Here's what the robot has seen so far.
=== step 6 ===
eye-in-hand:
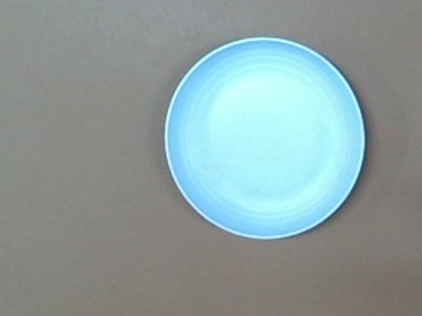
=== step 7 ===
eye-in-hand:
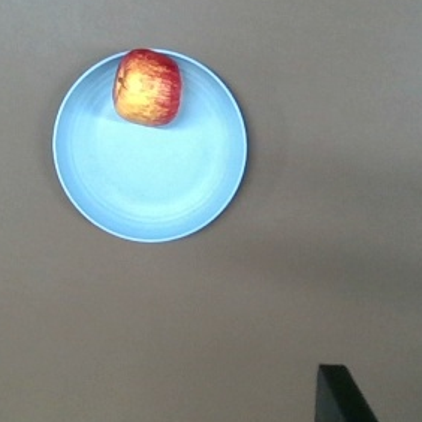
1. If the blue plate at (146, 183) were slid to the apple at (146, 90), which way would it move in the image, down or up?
Up.
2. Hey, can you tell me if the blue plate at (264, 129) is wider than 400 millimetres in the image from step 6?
Nope.
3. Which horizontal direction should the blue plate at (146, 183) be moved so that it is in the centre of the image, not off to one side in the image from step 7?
Right.
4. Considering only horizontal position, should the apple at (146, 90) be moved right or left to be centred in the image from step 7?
Right.
